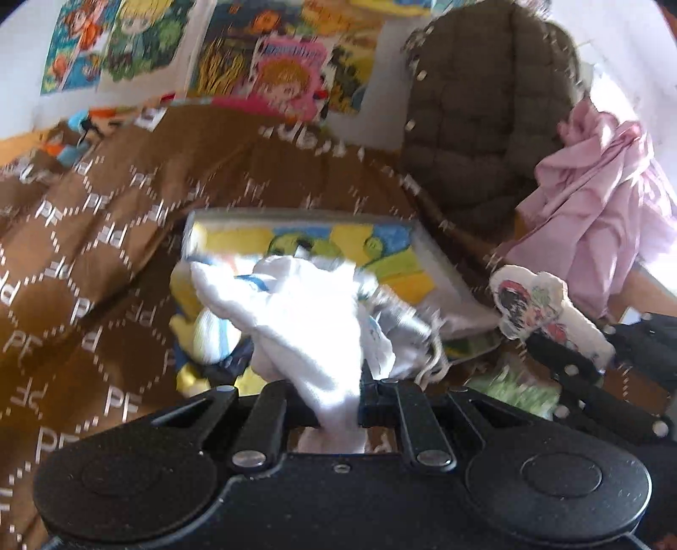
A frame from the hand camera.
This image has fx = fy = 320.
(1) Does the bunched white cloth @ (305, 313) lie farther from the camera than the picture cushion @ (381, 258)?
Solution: nope
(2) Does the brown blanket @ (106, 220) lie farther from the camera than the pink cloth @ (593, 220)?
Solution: nope
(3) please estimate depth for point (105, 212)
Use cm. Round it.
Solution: approx. 30cm
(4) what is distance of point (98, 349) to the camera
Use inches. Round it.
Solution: approx. 9in
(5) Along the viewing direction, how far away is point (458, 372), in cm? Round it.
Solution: approx. 35cm
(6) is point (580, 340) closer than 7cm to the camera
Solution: nope
